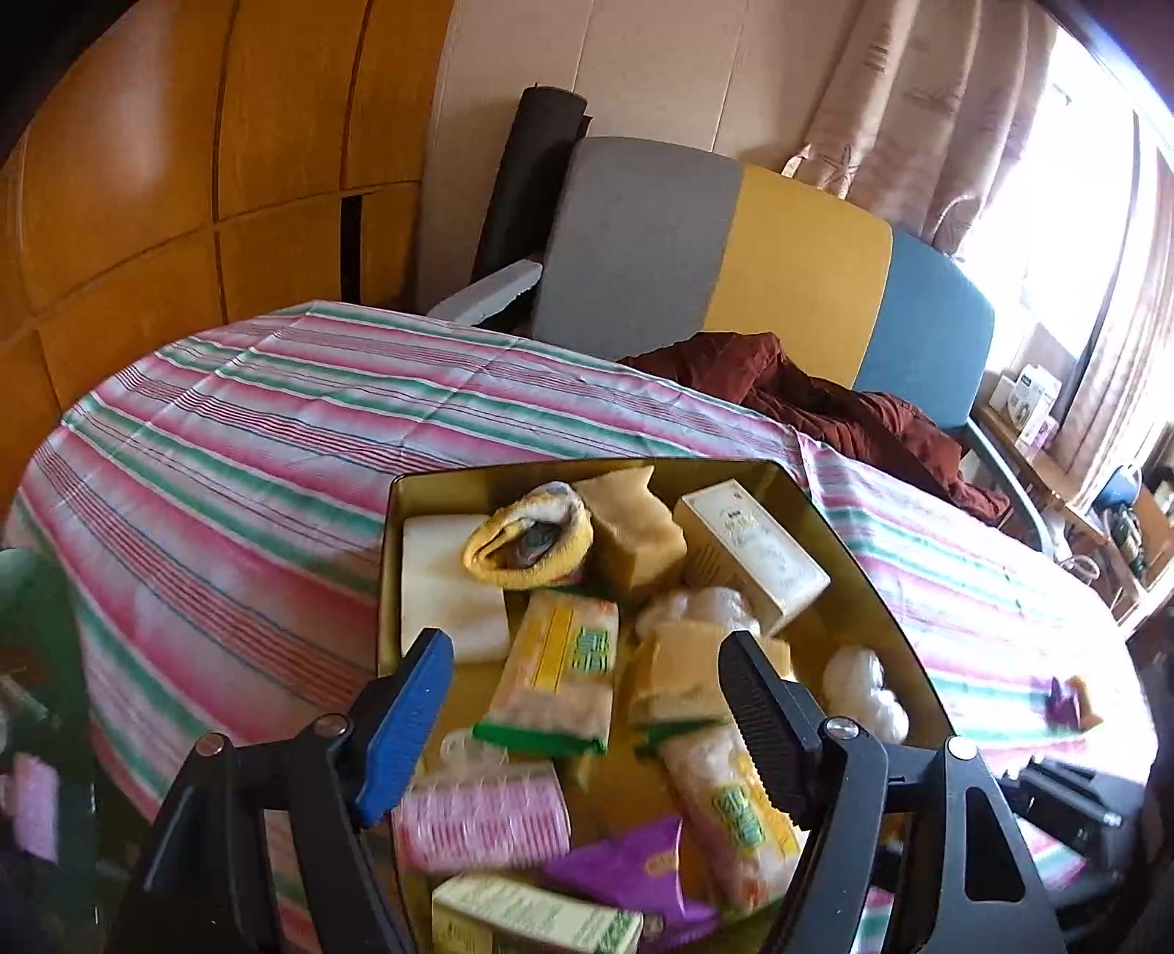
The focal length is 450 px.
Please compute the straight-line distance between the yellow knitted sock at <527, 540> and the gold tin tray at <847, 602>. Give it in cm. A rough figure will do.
21 centimeters
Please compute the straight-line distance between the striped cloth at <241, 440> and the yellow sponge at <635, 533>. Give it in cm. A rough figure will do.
36 centimeters
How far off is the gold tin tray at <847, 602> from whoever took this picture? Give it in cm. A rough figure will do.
26 centimeters
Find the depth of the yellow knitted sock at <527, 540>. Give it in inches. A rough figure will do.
8 inches
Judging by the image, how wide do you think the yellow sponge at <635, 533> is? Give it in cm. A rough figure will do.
4 centimeters
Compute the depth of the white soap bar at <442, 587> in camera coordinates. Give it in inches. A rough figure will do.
9 inches
